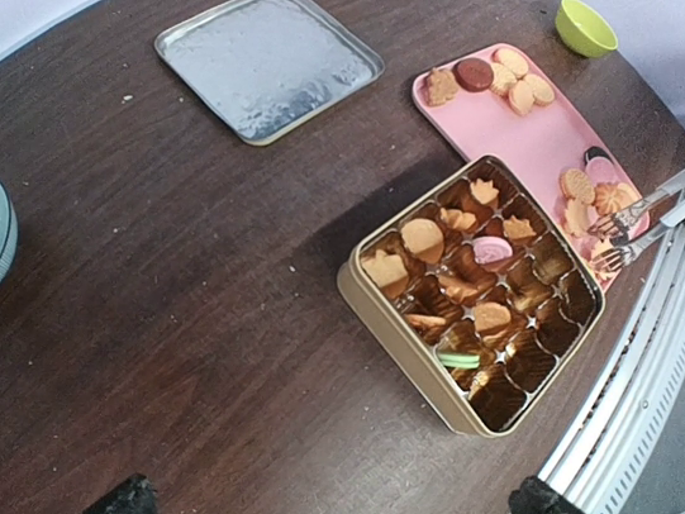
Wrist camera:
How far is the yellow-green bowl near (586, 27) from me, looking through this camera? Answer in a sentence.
Seen from the camera, the yellow-green bowl near (586, 27) lies at a depth of 22.2 inches.
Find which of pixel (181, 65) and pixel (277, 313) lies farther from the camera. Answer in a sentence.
Between pixel (181, 65) and pixel (277, 313), the more distant from the lens is pixel (181, 65).
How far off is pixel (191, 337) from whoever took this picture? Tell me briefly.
The image puts pixel (191, 337) at a depth of 12.1 inches.
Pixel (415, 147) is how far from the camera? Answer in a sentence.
From the look of it, pixel (415, 147) is 16.3 inches from the camera.
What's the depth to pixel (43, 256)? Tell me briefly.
Along the camera's viewing axis, pixel (43, 256) is 11.7 inches out.
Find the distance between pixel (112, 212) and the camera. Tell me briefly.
The camera sees pixel (112, 212) at a depth of 12.8 inches.
